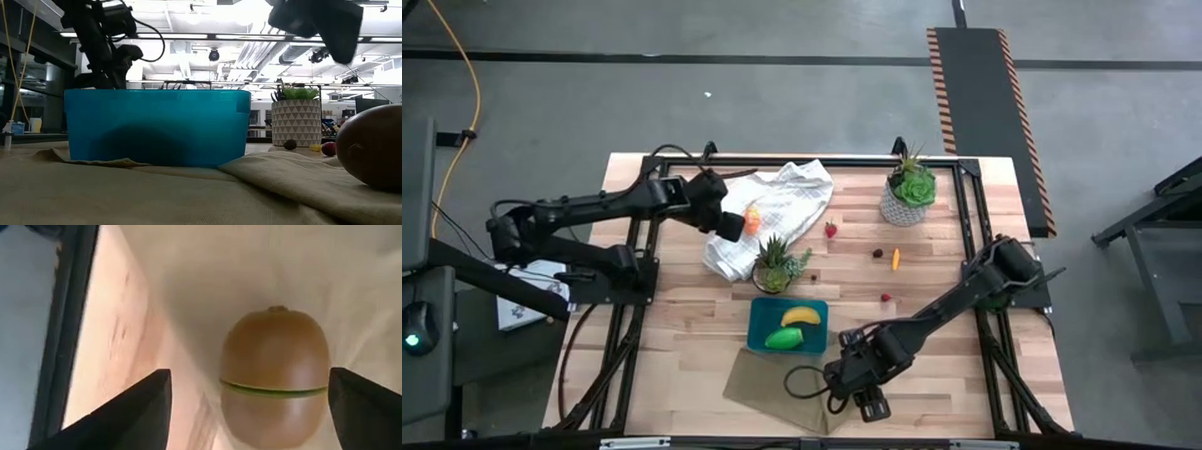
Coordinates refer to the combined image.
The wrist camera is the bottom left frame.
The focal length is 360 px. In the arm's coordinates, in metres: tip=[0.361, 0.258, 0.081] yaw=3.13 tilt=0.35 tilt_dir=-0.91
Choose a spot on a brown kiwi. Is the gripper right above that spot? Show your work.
Brown kiwi: pixel (275, 391)
Where the gripper would land: (268, 361)
Offset right in the picture ≈ 0.002 m
Offset up in the picture ≈ -0.012 m
Picture right, in the arm's axes = (cos(yaw), sin(yaw)) = (cos(3.13), sin(3.13)) = (-1.000, 0.012)
Picture up, in the arm's axes = (-sin(yaw), cos(yaw)) = (-0.012, -1.000)
Move = offset right × picture right + offset up × picture up = 0.002 × (-1.000, 0.012) + (-0.012) × (-0.012, -1.000) = (-0.002, 0.012) m
New position = tip + move = (0.361, 0.258) + (-0.002, 0.012) = (0.359, 0.270) m
Length of the move = √((-0.002)² + 0.012²) = 0.012 m
Lined up (within 0.02 m)? 0.012 < 0.02, so yes
